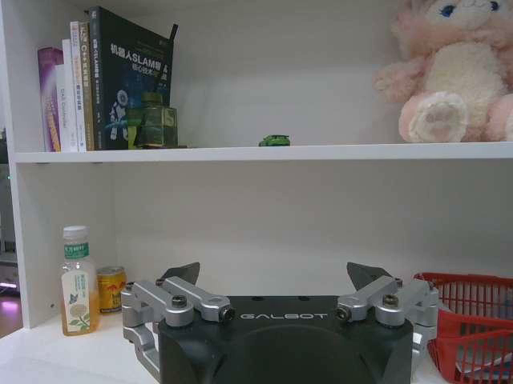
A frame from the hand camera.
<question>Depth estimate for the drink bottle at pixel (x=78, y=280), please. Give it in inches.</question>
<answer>22.7</answer>
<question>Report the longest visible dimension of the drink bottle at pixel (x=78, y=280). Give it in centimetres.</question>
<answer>20.6</answer>
